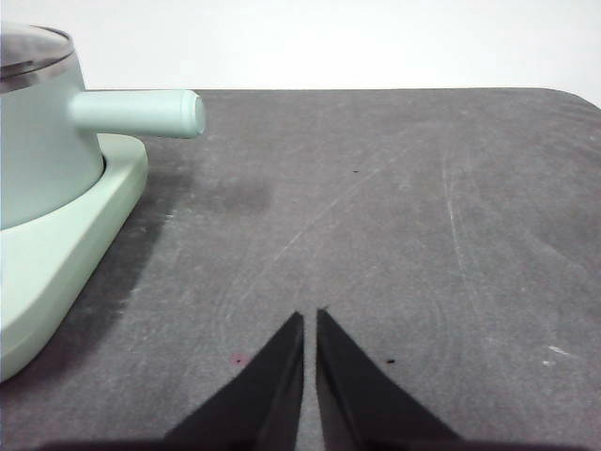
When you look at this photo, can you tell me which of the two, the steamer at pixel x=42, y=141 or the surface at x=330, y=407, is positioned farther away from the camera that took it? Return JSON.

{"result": "steamer at pixel x=42, y=141"}

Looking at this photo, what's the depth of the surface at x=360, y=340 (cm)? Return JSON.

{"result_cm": 26.3}

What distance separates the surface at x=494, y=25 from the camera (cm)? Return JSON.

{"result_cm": 63.8}

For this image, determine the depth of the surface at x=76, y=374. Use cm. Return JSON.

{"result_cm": 24.1}

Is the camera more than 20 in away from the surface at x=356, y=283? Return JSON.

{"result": false}

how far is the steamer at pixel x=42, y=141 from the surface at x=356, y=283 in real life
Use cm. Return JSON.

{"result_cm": 22.3}

